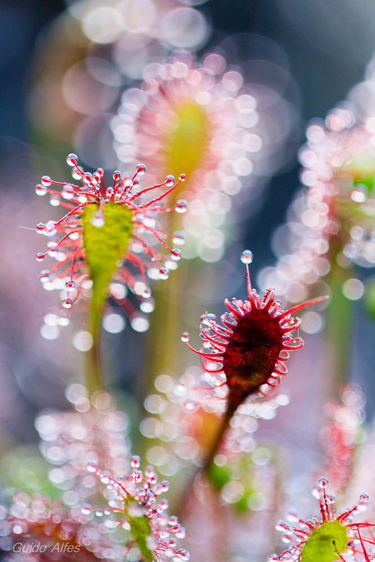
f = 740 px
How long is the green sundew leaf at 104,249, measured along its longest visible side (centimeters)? Roughly 1.1 cm.
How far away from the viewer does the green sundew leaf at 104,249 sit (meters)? 0.059 m or so.
